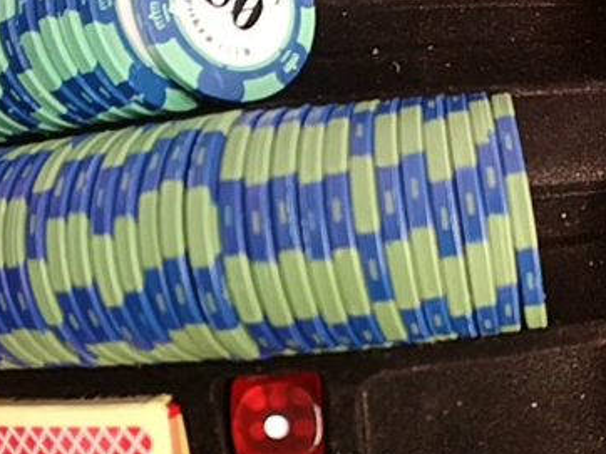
Is pixel <404, 14> nearer the camera than pixel <190, 401>, or is it the reverse?
A) pixel <404, 14>
B) pixel <190, 401>
B)
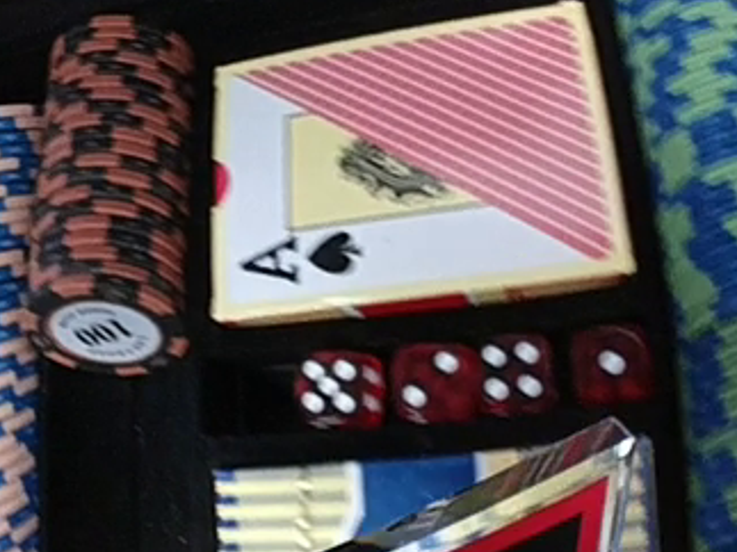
Is pixel <363, 480> nearer the camera than pixel <717, 336>, or is it the reverse?
A) pixel <717, 336>
B) pixel <363, 480>
A)
